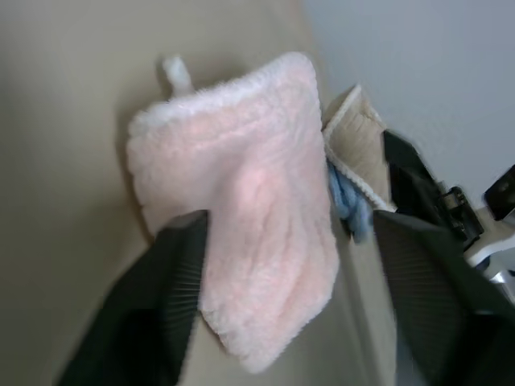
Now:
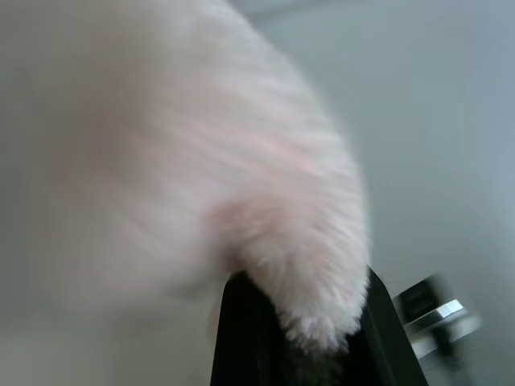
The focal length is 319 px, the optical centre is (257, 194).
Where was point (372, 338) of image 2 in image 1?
on the gripper
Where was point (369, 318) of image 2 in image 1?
on the gripper
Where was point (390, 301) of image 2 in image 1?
on the gripper
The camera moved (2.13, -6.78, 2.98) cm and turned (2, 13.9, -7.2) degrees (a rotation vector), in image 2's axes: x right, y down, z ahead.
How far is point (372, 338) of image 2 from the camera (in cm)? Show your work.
Match in image 1: it moves with the camera, so can't triangulate
Depth by eye ≈ 6.1 cm
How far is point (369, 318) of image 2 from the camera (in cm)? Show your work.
Match in image 1: it moves with the camera, so can't triangulate
Depth by eye ≈ 6.5 cm
